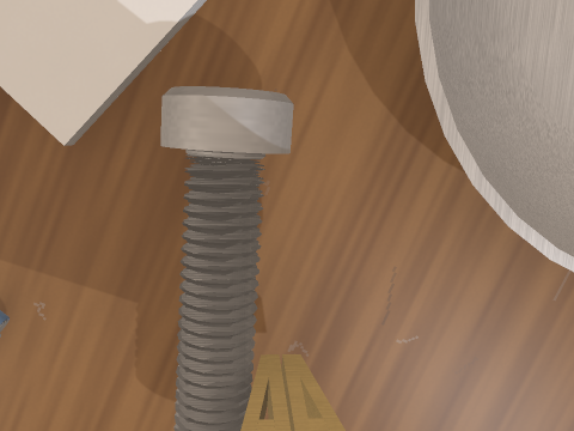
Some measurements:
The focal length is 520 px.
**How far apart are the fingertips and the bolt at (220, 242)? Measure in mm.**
40 millimeters

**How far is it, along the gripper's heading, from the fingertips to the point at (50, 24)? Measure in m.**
0.03 meters

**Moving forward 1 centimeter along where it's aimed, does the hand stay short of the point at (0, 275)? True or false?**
true

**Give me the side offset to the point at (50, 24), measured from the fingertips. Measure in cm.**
left by 5 centimeters

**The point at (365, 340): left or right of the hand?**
right

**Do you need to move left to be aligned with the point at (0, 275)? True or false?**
true

